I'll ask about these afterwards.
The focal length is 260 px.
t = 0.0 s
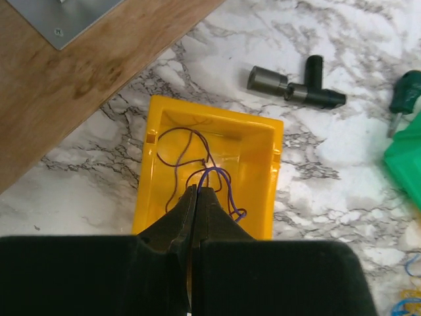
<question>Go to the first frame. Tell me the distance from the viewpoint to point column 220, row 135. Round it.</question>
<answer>29 cm</answer>
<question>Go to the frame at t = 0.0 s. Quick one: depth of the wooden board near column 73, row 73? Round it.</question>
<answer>24 cm</answer>
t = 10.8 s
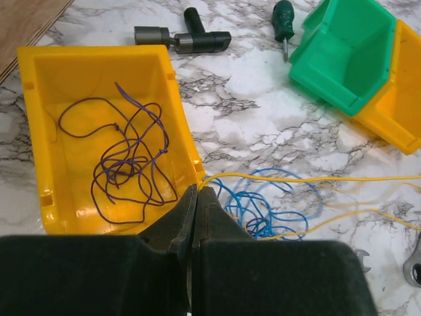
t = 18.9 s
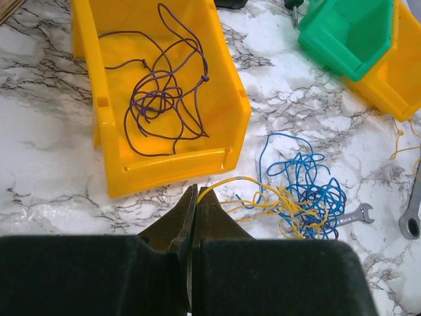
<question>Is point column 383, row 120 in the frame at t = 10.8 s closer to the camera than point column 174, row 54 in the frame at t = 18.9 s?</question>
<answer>no</answer>
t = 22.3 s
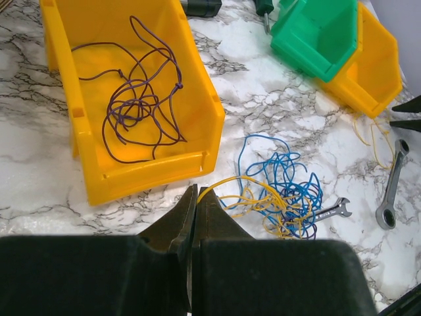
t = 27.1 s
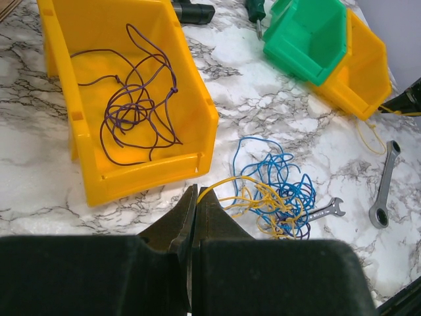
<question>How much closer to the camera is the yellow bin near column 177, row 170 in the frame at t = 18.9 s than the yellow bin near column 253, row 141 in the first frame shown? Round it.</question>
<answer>5 cm</answer>
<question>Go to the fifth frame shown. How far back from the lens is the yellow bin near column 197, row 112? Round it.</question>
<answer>25 cm</answer>
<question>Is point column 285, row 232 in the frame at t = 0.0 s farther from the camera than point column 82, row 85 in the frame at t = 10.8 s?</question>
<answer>yes</answer>
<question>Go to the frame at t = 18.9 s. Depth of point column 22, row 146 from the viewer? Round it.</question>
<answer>20 cm</answer>
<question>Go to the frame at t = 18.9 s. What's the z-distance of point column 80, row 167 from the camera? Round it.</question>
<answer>22 cm</answer>
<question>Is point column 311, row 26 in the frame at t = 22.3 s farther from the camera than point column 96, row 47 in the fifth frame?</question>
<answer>yes</answer>
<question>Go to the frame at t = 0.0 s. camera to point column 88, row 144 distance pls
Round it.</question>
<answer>26 cm</answer>
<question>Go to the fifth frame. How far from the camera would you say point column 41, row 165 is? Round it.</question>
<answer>22 cm</answer>
